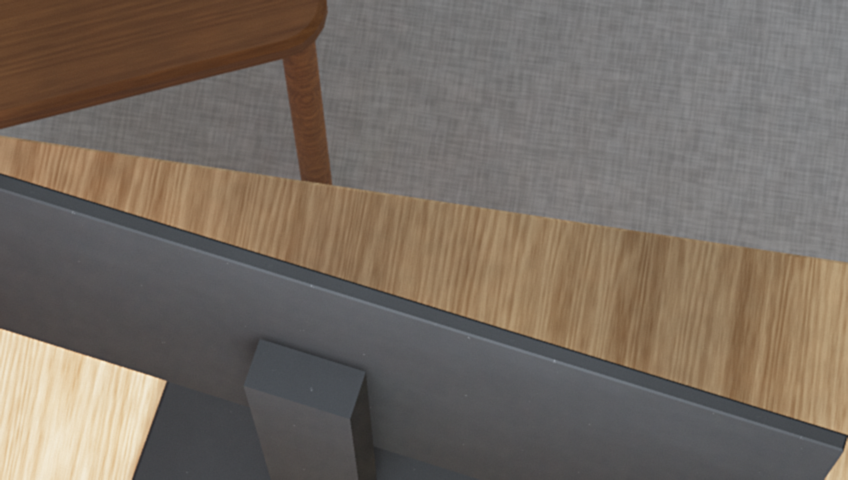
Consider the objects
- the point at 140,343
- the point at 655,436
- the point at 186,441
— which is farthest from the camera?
the point at 186,441

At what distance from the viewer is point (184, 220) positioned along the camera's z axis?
166.1 centimetres

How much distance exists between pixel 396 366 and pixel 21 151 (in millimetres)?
438

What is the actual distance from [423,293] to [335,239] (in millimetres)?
63

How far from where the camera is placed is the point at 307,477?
5.007 feet

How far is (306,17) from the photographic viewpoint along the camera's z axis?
2119 mm

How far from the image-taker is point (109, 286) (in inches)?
53.30

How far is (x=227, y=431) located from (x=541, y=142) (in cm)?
100.7

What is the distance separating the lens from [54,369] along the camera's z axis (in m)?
1.635

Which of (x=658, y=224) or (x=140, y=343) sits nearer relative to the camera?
(x=140, y=343)

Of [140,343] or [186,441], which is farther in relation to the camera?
[186,441]

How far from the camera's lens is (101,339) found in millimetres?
1482

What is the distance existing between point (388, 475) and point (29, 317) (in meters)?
0.247

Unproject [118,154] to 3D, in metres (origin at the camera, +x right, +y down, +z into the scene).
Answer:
(-0.187, -0.052, 1.674)

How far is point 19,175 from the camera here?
1669 millimetres

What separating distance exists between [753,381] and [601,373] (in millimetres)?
434

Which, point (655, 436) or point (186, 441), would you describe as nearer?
point (655, 436)

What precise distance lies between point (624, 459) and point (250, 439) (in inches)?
12.85

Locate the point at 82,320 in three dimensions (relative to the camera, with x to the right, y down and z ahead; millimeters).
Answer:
(-181, 43, 1451)

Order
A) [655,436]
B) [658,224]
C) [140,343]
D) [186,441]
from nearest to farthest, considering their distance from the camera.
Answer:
1. [655,436]
2. [140,343]
3. [186,441]
4. [658,224]

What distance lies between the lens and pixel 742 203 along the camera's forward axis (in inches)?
100.65

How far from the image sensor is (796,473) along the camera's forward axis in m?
1.271

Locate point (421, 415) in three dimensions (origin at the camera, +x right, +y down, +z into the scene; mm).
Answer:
(-1, 90, 1408)
